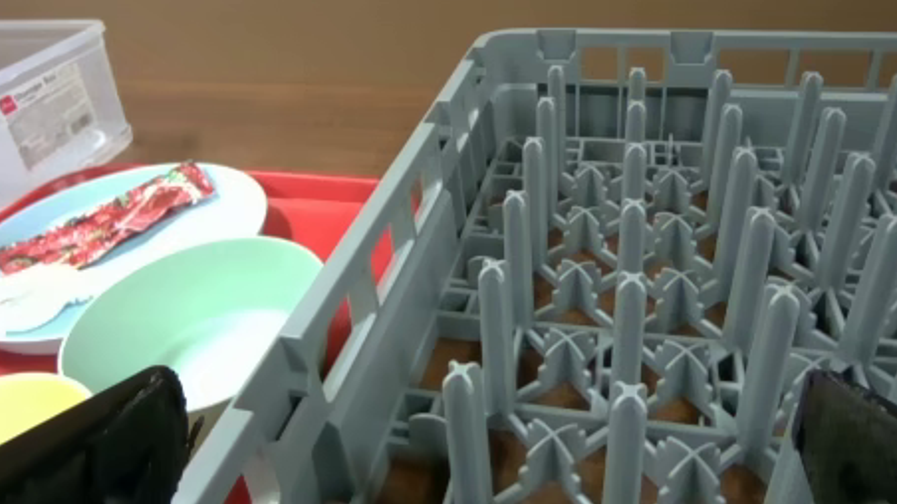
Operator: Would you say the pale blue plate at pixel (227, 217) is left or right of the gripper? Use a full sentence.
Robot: From the hand's current position, the pale blue plate at pixel (227, 217) is to the left.
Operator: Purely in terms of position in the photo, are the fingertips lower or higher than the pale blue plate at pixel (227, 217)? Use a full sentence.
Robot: In the photo, the fingertips appear lower than the pale blue plate at pixel (227, 217).
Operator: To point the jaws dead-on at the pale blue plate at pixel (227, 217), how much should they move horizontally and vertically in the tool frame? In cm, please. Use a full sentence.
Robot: To center the pale blue plate at pixel (227, 217) on the tool axis, the gripper moves 18.3 cm to the left and 14.4 cm down.
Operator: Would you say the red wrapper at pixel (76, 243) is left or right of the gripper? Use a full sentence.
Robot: From the hand's current position, the red wrapper at pixel (76, 243) is to the left.
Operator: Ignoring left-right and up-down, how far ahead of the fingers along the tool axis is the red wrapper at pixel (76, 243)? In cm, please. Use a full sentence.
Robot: The approach depth from the fingertips to the red wrapper at pixel (76, 243) is about 27.9 cm.
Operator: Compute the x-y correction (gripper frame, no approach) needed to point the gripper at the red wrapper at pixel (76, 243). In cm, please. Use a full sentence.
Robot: To center the red wrapper at pixel (76, 243) on the tool axis, the gripper moves 27.0 cm to the left and 14.6 cm down.
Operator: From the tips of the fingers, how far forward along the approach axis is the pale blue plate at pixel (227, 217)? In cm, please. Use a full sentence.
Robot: The approach depth from the fingertips to the pale blue plate at pixel (227, 217) is about 31.1 cm.
